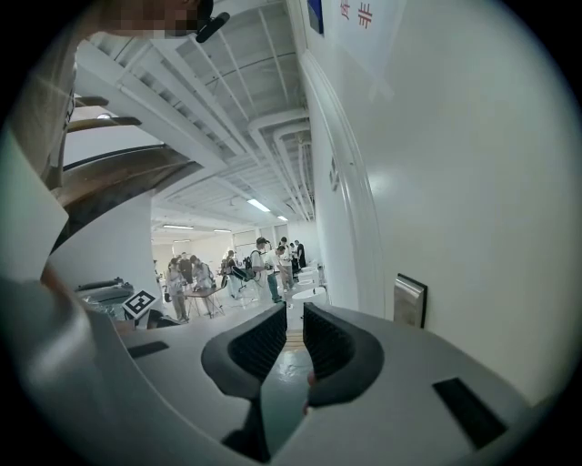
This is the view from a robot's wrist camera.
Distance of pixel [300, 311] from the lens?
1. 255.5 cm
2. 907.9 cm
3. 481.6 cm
1
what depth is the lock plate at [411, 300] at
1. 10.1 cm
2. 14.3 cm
2
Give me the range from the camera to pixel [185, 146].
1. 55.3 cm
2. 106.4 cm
2
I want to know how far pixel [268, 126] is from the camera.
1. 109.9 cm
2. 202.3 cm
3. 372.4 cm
1
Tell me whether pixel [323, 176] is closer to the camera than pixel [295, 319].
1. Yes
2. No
1
